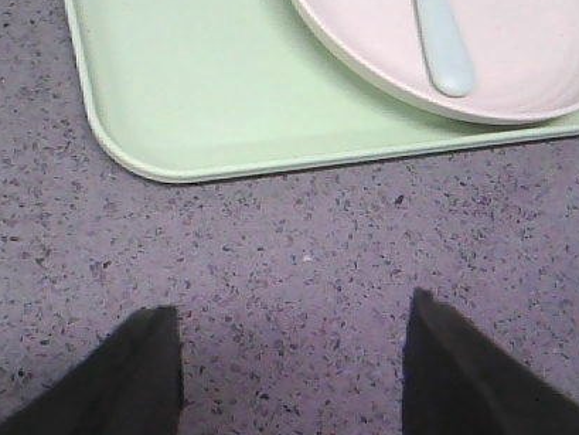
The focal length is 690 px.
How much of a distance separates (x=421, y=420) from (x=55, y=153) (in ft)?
0.675

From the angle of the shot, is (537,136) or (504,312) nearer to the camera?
(504,312)

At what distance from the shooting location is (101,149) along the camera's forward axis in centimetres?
27.8

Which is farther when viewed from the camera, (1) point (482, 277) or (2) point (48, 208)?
(1) point (482, 277)

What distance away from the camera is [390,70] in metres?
0.327

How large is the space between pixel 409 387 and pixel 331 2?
0.263 meters

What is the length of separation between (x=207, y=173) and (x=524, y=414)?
0.659 ft

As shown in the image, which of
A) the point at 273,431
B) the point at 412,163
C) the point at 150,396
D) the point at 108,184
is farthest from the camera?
the point at 412,163

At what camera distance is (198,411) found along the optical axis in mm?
243

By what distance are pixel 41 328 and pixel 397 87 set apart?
0.171 m

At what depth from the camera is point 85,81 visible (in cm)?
27.2

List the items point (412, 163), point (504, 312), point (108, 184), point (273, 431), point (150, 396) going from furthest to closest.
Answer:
point (412, 163) > point (504, 312) > point (108, 184) > point (273, 431) > point (150, 396)

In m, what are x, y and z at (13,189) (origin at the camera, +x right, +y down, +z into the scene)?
(-0.103, -0.011, 0.260)

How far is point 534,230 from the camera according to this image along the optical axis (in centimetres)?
31.7

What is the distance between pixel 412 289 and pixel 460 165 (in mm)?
72

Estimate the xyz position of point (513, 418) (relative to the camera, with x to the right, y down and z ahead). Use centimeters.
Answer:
(2.5, 2.3, 8.0)

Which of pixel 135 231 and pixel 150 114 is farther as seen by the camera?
pixel 150 114

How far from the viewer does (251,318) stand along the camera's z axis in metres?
0.263

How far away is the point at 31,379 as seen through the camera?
0.233 m

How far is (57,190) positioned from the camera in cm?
26.5

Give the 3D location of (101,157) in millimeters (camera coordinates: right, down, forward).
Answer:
(-75, -24, 276)

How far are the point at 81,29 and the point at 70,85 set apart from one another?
0.083ft

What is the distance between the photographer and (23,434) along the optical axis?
0.078 m
